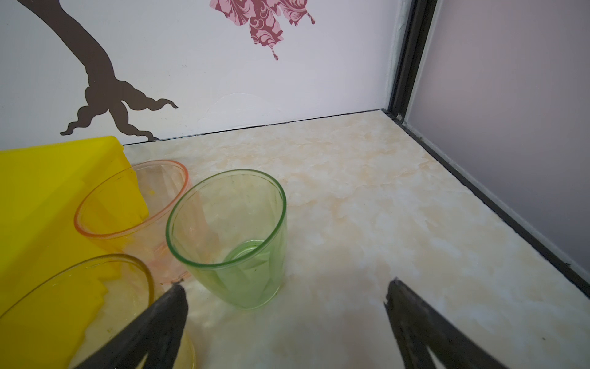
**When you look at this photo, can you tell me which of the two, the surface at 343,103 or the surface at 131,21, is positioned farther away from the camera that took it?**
surface at 343,103

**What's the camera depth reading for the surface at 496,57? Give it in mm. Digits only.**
279

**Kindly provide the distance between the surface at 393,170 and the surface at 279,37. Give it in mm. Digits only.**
314

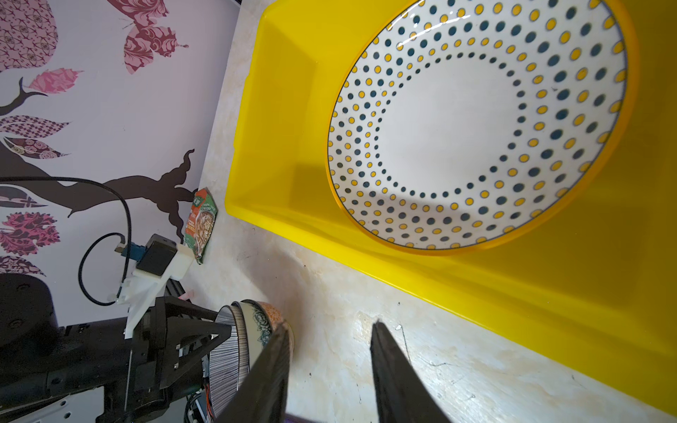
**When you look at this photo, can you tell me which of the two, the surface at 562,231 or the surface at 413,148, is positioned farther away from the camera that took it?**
surface at 413,148

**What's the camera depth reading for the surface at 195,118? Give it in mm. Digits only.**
634

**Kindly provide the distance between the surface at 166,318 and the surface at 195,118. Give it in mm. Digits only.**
509

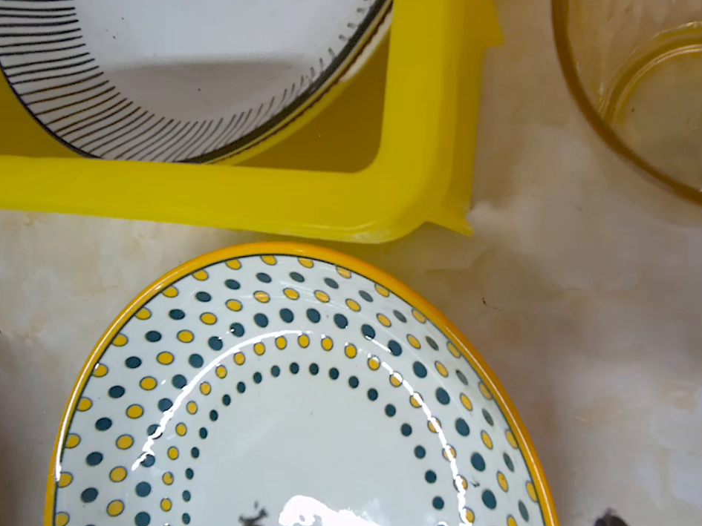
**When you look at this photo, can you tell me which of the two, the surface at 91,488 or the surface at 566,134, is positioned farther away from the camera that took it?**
surface at 91,488

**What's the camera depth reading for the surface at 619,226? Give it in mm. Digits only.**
164

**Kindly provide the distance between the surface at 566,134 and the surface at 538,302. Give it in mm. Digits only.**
59

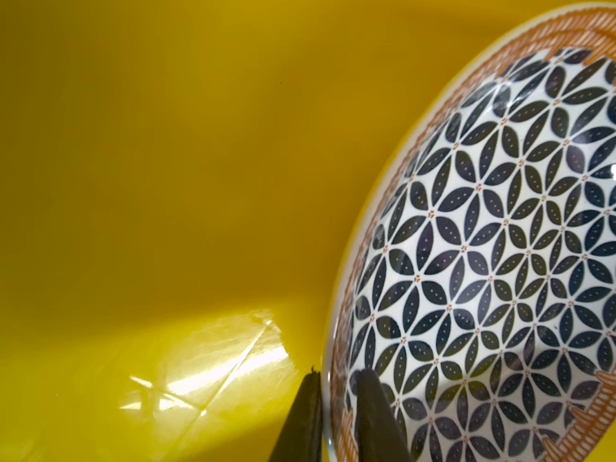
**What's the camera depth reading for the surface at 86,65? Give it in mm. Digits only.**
83

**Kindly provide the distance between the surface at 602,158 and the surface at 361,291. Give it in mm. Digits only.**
139

